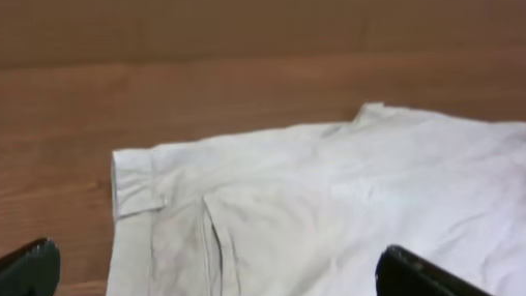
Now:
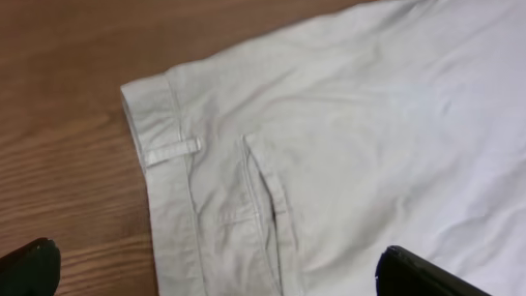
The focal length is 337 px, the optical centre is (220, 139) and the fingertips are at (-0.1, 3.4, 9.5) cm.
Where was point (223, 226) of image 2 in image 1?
[175, 269]
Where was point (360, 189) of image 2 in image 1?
[299, 247]
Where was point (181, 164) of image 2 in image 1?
[148, 217]
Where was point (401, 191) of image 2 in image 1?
[335, 252]
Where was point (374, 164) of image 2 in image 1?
[311, 230]
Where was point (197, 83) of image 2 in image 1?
[172, 157]
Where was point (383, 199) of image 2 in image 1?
[320, 257]
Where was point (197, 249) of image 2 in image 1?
[147, 288]
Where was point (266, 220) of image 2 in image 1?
[213, 265]
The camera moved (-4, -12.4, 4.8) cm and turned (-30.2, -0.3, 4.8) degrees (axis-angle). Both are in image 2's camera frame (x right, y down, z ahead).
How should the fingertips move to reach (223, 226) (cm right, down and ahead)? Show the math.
Match in image 1: (175, 269)
Lens distortion: small
Without the rotation = (175, 269) rotated by (30.2, 0.3, -4.8) degrees = (182, 88)
Parallax in y = 88 − 226 = -138 px
Pixels from centre = 88 − 139 = -51 px
Depth = (focal length × move down − pixels from centre × move ahead) / parallax = (337 × (-12.4) − (-51) × 4.8) / (-138) = (-4178.8 − (-244.8)) / (-138) = -3934 / (-138) = 28.5 cm
Right of the camera = (x − centre x) × depth / focal length = (223 − 220) × 28.5 / 337 = 0.3 cm
Down from the camera = (y − centre y) × depth / focal length = (226 − 139) × 28.5 / 337 = 7.4 cm
From the fingertips = (right, down, depth) − fingertips = (0.3, 7.4, 28.5) − (-0.1, 3.4, 9.5) = (0.4, 4.0, 19.0) cm
Between the fingers? no
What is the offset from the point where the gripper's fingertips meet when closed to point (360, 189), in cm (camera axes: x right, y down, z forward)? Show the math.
Match in image 1: (299, 247)
Lens distortion: small
Without the rotation = (299, 247) rotated by (30.2, 0.3, -4.8) degrees = (300, 58)
Parallax in y = 58 − 189 = -131 px
Pixels from centre = 58 − 139 = -81 px
Depth = (focal length × move down − pixels from centre × move ahead) / parallax = (337 × (-12.4) − (-81) × 4.8) / (-131) = (-4178.8 − (-388.8)) / (-131) = -3790 / (-131) = 28.9 cm
Right of the camera = (x − centre x) × depth / focal length = (360 − 220) × 28.9 / 337 = 12.0 cm
Down from the camera = (y − centre y) × depth / focal length = (189 − 139) × 28.9 / 337 = 4.3 cm
From the fingertips = (right, down, depth) − fingertips = (12.0, 4.3, 28.9) − (-0.1, 3.4, 9.5) = (12.1, 0.9, 19.4) cm
Between the fingers? no
